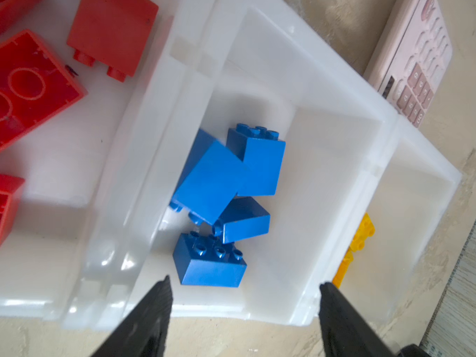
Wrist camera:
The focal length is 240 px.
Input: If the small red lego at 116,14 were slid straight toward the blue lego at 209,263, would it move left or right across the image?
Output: Right.
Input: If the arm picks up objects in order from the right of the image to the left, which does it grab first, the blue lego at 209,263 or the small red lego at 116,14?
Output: The blue lego.
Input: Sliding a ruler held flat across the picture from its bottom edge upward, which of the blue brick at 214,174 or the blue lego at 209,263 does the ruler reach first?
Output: The blue lego.
